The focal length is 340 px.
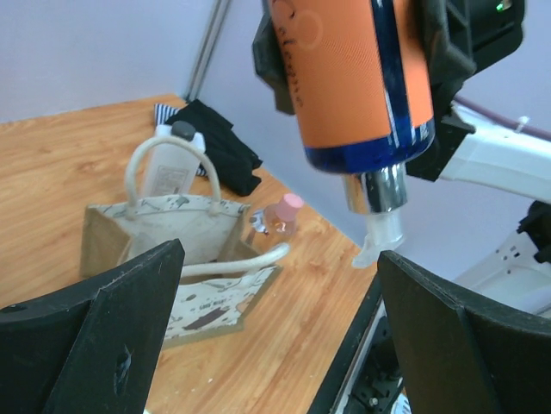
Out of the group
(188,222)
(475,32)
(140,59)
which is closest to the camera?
(475,32)

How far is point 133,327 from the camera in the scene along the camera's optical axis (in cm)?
10.3

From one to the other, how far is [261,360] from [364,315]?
259mm

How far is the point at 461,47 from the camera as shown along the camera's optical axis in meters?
0.163

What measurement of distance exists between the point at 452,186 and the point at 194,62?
716 mm

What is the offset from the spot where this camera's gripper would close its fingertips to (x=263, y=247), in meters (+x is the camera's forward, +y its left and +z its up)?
(0.341, 0.025, -0.035)

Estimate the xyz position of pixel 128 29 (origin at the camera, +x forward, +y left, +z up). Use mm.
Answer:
(666, 305, 361)

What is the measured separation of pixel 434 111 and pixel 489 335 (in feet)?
0.836

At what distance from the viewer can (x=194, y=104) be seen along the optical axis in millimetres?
776

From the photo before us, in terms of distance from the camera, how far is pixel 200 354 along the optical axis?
473 millimetres

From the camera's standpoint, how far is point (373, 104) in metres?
0.121

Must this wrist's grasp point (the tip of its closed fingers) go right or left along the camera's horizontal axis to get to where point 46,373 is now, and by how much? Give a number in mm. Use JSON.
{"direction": "left", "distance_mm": 45}

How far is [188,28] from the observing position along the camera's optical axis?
31.28 inches

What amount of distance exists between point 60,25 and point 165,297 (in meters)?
0.637

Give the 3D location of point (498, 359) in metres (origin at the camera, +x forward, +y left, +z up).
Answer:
(0.065, -0.043, -0.029)

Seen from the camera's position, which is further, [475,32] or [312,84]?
[475,32]

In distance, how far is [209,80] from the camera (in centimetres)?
92.0

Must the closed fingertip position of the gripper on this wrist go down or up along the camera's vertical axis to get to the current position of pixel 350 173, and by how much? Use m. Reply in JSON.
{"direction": "up", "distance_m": 0.033}

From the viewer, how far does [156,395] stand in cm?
41.4

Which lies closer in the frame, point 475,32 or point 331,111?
point 331,111

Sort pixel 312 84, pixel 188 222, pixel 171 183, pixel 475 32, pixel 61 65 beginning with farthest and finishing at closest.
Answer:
pixel 61 65
pixel 171 183
pixel 188 222
pixel 475 32
pixel 312 84

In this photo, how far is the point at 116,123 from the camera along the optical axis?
0.724m

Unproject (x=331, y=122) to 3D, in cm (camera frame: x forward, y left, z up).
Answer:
(12.7, -1.9, 3.3)

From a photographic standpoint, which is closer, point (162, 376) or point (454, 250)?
point (162, 376)

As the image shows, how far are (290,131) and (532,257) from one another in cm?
60.2

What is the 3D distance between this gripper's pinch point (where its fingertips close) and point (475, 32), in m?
0.221

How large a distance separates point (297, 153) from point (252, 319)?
473mm
